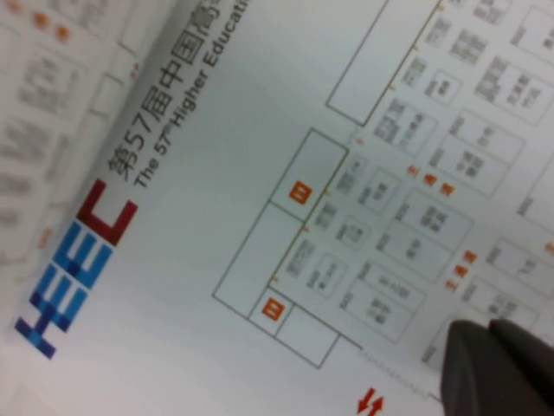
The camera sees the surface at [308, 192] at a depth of 131 millimeters.
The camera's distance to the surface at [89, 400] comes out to 142 millimeters.
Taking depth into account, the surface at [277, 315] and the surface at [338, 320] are 15 millimeters apart.
